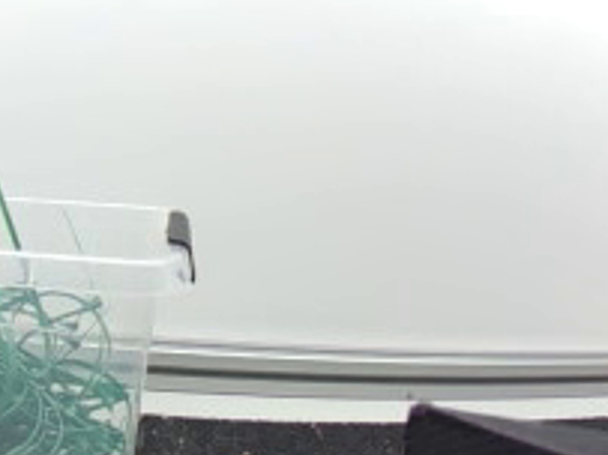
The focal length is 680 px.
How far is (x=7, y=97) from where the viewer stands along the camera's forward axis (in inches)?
22.12

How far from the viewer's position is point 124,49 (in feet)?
1.890

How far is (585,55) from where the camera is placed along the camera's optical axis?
66.6 cm

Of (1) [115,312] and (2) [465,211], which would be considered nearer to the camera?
(1) [115,312]

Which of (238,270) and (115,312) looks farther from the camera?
(238,270)

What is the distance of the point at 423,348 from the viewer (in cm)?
67.7

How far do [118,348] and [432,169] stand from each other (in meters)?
0.418

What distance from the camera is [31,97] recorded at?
0.566m

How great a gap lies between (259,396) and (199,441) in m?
0.130

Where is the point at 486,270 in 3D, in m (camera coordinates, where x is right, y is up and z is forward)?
(0.189, -0.043, 0.683)

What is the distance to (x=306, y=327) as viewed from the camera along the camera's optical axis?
2.149ft

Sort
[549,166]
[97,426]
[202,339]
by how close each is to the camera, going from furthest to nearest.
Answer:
[549,166]
[202,339]
[97,426]

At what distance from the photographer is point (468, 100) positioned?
0.648m

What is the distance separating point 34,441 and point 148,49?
0.376 m

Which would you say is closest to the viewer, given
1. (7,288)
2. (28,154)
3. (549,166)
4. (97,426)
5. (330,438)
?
(7,288)

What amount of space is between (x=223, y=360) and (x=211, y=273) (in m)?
0.083

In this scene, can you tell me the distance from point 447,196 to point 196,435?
0.338 metres

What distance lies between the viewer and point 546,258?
0.696 metres

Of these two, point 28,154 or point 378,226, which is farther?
point 378,226

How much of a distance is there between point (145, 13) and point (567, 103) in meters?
0.433

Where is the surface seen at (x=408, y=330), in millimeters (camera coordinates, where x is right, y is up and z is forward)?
(107, -103, 677)

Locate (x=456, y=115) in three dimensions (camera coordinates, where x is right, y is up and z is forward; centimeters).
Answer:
(15.1, 10.9, 64.8)

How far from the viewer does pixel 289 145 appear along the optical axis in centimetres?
62.1
